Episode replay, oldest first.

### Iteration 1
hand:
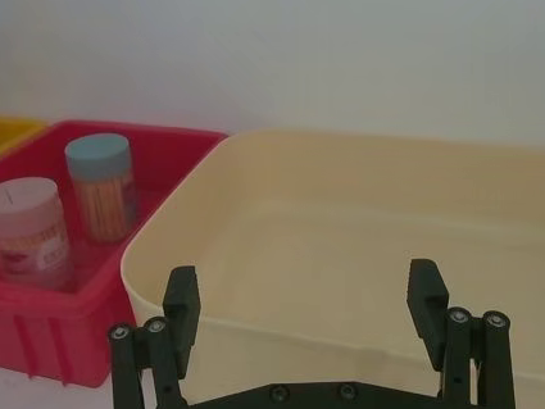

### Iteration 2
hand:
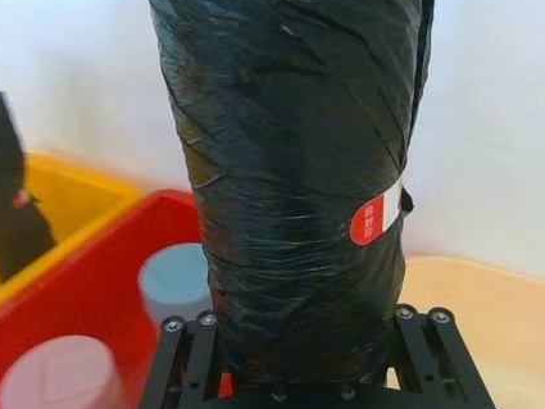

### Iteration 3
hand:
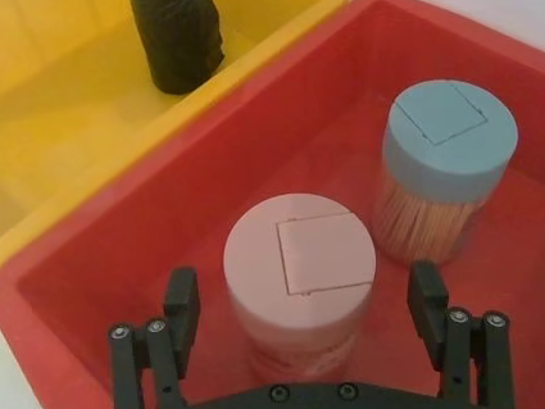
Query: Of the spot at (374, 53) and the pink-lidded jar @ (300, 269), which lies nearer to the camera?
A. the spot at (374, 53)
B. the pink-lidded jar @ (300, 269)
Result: B. the pink-lidded jar @ (300, 269)
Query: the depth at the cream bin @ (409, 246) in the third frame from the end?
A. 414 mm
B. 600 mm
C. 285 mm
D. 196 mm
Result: A. 414 mm
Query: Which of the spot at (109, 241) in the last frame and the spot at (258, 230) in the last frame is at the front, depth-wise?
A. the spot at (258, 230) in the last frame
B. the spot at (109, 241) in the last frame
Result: A. the spot at (258, 230) in the last frame
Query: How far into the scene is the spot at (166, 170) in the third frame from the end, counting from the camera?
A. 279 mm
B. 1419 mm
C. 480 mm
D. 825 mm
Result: C. 480 mm
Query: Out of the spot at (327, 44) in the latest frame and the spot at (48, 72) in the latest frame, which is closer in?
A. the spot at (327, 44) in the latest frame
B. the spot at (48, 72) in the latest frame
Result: A. the spot at (327, 44) in the latest frame
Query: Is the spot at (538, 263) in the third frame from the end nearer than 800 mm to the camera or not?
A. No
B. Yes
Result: B. Yes
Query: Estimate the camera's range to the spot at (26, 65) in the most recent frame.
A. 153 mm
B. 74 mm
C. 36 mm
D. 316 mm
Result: D. 316 mm
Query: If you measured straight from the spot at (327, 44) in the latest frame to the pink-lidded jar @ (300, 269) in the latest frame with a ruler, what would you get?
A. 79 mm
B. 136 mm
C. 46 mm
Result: B. 136 mm
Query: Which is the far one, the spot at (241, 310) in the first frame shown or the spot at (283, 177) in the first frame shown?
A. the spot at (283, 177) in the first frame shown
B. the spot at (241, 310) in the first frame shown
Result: A. the spot at (283, 177) in the first frame shown
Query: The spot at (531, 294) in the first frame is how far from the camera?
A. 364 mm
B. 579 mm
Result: A. 364 mm
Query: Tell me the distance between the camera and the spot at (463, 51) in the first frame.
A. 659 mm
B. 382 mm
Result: B. 382 mm
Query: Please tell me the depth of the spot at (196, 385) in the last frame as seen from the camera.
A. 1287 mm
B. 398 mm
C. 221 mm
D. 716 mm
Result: C. 221 mm
